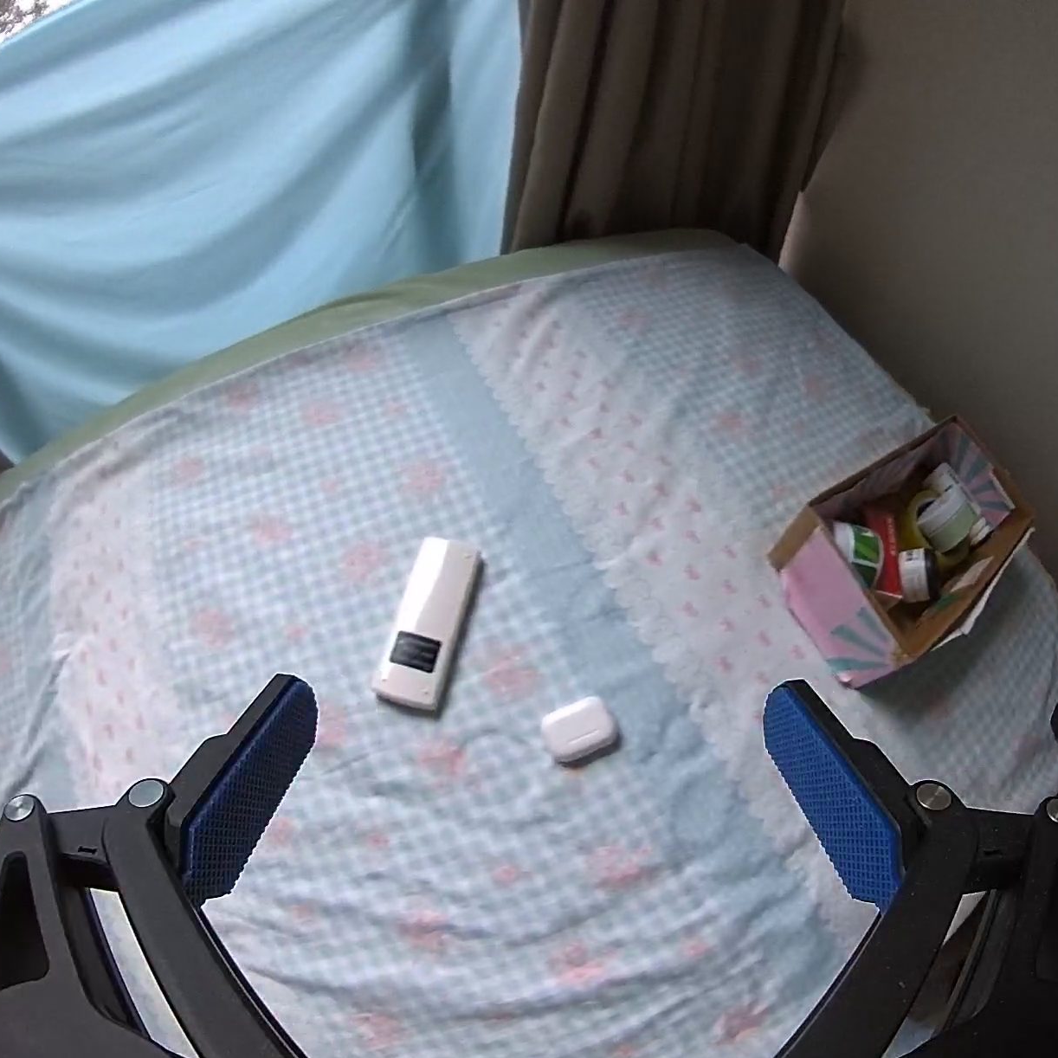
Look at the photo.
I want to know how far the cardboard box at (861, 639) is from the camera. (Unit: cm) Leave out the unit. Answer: 41.0
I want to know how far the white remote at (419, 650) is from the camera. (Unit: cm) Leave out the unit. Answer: 43.3
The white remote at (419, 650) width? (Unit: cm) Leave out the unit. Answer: 5.7
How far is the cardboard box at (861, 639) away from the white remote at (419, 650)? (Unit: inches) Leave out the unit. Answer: 15.3
